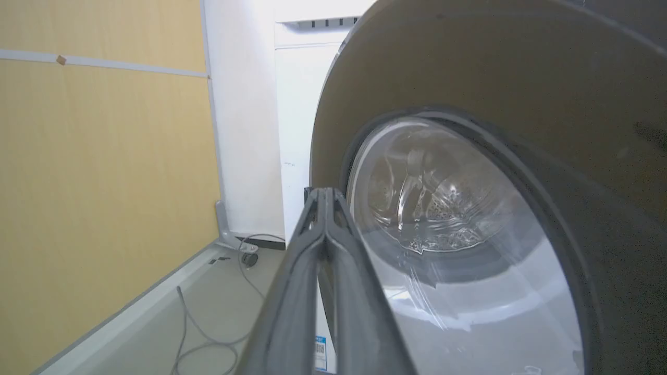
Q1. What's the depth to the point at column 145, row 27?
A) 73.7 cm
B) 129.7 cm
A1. A

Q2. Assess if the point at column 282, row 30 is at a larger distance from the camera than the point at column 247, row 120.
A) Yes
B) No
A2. B

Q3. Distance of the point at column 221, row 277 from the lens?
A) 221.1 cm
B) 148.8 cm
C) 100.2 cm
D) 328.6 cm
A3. C

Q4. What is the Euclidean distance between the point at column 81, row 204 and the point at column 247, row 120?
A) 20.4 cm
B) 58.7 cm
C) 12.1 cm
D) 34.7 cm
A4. B

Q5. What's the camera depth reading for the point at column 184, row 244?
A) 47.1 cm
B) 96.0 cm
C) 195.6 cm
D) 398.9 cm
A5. B

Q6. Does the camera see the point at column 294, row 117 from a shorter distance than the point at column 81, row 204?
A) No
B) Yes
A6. B

